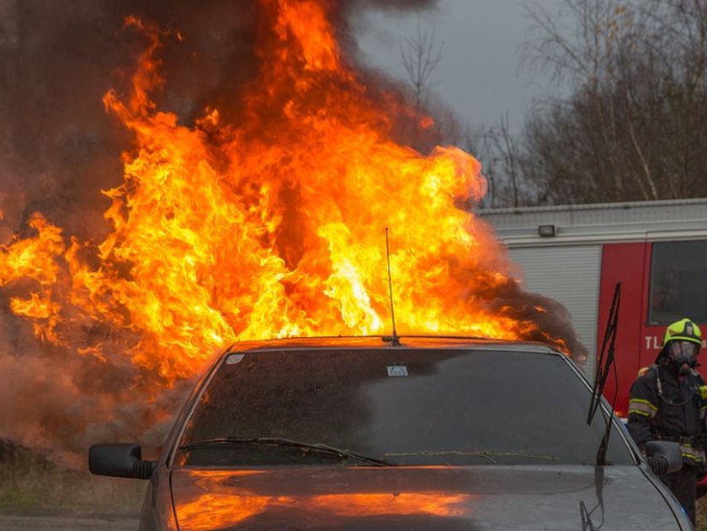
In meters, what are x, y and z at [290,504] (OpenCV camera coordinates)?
(-0.20, 0.76, 4.32)

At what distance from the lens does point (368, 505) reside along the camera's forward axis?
14.0 feet

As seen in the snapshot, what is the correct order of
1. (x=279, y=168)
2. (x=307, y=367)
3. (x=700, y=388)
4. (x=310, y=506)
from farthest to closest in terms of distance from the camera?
1. (x=279, y=168)
2. (x=700, y=388)
3. (x=307, y=367)
4. (x=310, y=506)

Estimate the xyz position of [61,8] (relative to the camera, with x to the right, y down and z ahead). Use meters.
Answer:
(-2.41, -2.12, 11.17)

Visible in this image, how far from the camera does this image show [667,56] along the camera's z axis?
2545 cm

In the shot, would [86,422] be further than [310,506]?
Yes

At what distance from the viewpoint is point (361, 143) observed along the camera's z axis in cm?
1112

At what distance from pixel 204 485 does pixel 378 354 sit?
44.6 inches

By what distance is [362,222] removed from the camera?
10.7m

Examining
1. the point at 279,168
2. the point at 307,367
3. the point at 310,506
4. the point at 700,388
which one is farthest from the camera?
the point at 279,168

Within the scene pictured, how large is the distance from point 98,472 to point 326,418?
89 cm

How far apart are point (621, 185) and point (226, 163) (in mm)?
15863

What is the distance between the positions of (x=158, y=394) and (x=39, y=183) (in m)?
2.12

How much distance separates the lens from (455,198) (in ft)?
36.1

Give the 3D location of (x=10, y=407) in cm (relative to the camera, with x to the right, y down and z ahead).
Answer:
(-305, 126, 1201)

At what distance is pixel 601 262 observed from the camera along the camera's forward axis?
1309 cm

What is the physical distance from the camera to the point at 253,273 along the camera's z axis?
10.3 metres

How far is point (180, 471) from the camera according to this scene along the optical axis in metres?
4.86

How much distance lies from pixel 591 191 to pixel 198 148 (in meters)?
17.2

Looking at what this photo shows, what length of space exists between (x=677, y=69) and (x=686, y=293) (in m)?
14.1

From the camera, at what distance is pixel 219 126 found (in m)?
11.1

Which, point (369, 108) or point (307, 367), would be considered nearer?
point (307, 367)
